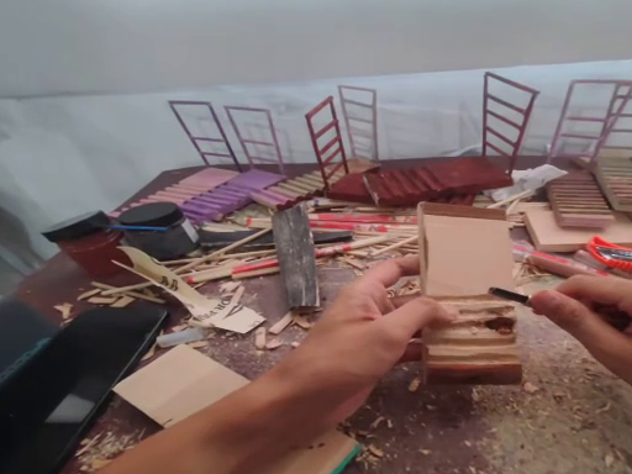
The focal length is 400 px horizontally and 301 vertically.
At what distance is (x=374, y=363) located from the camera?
18.5cm

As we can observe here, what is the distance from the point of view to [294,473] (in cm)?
20.5

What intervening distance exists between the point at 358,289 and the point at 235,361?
0.143 m

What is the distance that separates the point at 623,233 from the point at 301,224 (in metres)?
0.320

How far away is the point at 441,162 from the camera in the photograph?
489 mm

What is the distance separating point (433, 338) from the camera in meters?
0.225

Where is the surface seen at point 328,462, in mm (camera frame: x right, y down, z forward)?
(6, 164, 206)

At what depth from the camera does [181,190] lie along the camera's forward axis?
1.876 feet

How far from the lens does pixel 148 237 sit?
0.448 meters

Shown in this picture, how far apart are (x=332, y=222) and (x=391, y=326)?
10.45 inches

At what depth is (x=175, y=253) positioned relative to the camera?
1.487 feet

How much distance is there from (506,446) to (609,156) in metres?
0.483

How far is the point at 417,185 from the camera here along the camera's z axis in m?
0.442

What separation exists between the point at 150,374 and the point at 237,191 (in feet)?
1.065

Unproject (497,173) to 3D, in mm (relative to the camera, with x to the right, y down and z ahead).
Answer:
(203, -97, 432)

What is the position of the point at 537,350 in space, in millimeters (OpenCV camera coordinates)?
(162, 109, 259)

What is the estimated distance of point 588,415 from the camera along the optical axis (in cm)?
20.6
